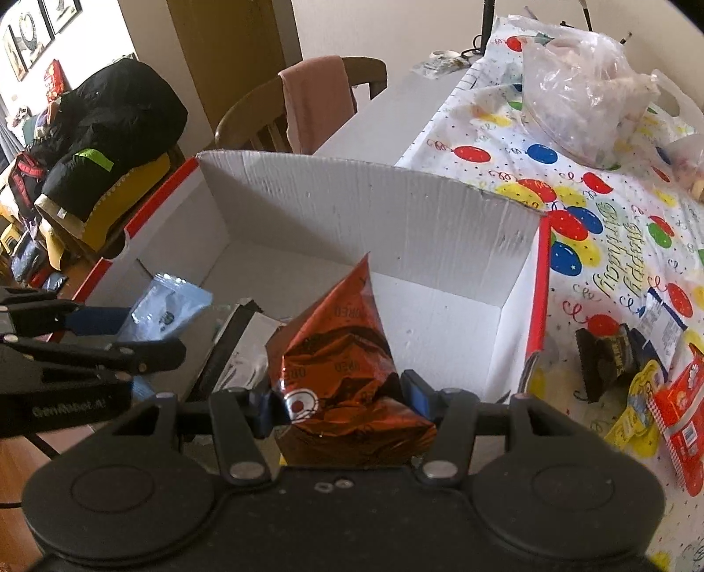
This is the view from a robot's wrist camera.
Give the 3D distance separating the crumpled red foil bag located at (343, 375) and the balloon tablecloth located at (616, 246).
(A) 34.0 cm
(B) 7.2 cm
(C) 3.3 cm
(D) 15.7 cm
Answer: A
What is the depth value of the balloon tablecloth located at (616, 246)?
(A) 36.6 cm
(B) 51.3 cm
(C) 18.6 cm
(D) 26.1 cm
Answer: D
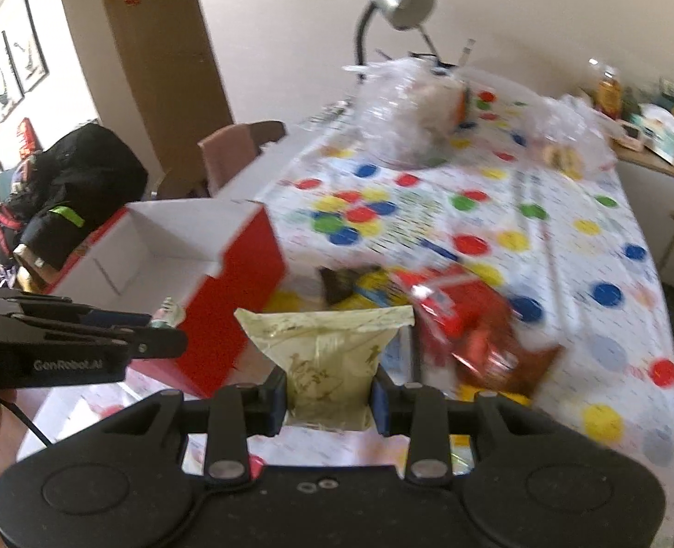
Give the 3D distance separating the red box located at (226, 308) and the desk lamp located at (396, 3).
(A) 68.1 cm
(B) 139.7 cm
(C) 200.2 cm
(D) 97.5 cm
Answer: A
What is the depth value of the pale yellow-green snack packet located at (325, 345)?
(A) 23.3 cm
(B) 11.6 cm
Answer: B
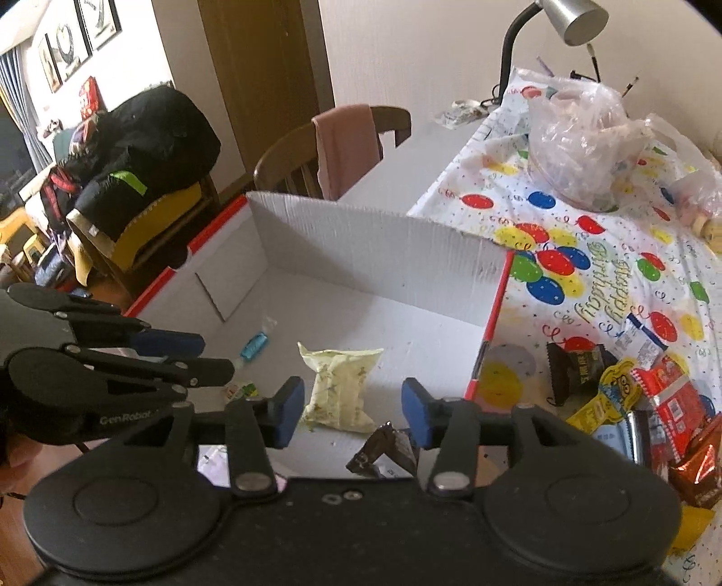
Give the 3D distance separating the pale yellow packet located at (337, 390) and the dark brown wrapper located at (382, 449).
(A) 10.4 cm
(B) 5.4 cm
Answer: B
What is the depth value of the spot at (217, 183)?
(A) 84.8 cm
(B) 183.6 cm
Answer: B
